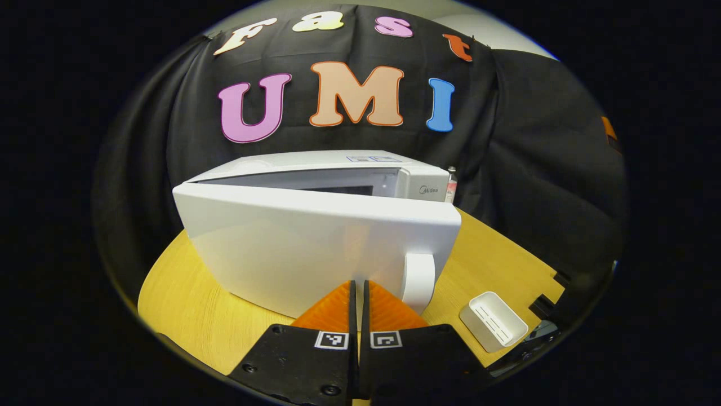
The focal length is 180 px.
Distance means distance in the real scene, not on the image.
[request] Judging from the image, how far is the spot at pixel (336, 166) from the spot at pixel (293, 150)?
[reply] 44.6 cm
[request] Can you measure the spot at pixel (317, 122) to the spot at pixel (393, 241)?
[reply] 57.3 cm
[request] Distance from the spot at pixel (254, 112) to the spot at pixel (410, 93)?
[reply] 58.6 cm
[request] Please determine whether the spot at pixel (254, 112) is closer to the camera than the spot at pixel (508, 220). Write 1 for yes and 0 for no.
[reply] 1
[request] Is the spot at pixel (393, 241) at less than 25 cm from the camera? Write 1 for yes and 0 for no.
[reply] 1
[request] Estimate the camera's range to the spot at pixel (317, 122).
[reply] 54.2 cm
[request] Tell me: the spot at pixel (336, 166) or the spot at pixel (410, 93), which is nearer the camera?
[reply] the spot at pixel (336, 166)
